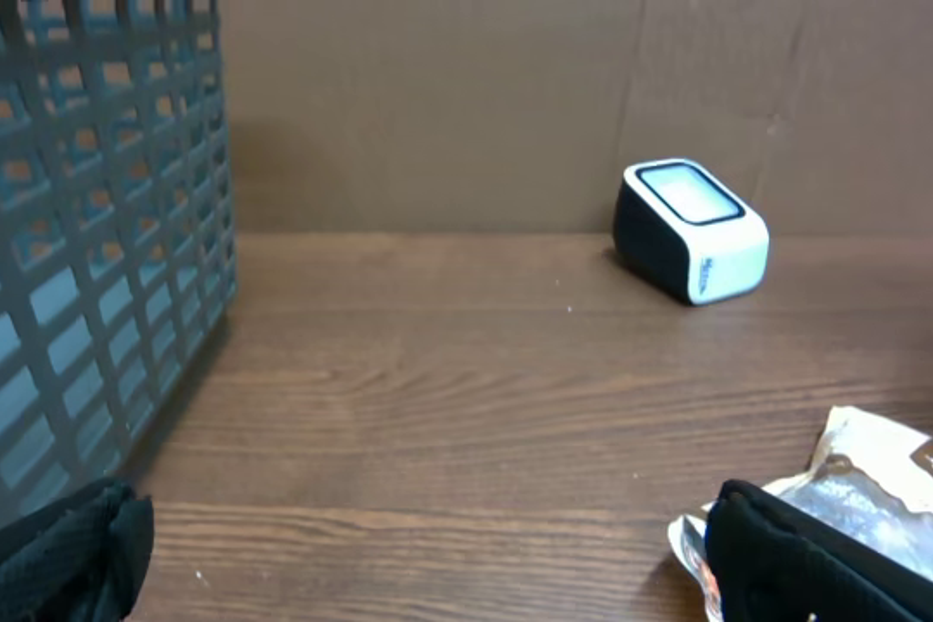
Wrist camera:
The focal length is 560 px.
the packet left/right of gripper: right
forward gap from the jaw tips along the gripper's axis to the packet: 131 millimeters
